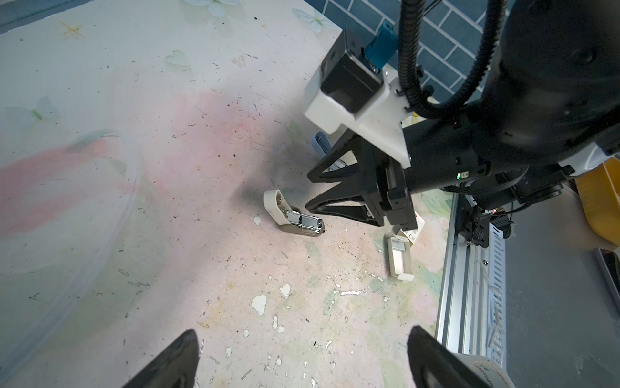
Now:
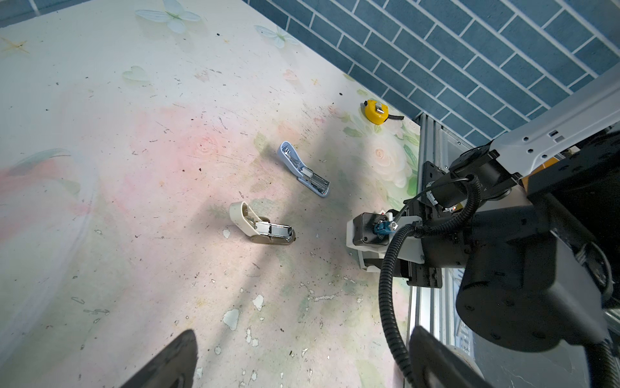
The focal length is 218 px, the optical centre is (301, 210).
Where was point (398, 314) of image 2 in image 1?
[426, 318]
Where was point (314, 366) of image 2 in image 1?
[337, 359]
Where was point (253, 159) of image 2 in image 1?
[285, 148]
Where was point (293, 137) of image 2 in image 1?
[326, 127]
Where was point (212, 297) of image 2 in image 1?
[242, 281]
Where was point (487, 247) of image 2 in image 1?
moved
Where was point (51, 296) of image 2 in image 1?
[100, 266]
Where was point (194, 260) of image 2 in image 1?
[226, 244]
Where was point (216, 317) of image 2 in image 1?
[245, 300]
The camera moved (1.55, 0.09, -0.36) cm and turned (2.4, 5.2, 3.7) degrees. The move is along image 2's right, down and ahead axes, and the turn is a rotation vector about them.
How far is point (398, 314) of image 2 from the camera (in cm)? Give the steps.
In image 1: (426, 318)
Lens distortion: small, but non-square pixels can throw off triangulation
Depth ≈ 34.2 cm
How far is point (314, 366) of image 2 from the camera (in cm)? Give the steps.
In image 1: (337, 359)
Lens distortion: small, but non-square pixels can throw off triangulation
Depth ≈ 26.7 cm
